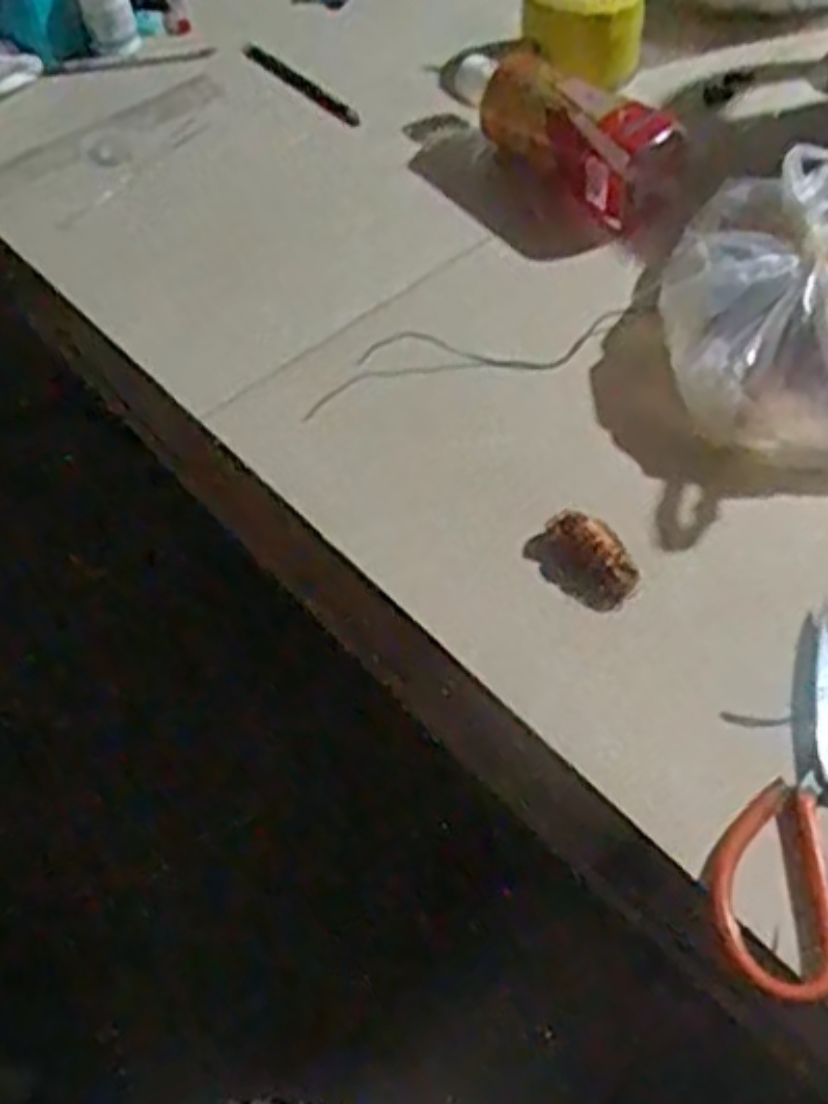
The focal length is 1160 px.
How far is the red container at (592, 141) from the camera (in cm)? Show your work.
Edge pixels: (483, 90), (667, 190)
Real size ≈ 14.3 cm
Apparent size = sqrt((667 - 483)^2 + (190 - 90)^2) = 209 px
Depth = focal length * real size / apparent size = 1160 * 14.3 / 209 = 79.4 cm
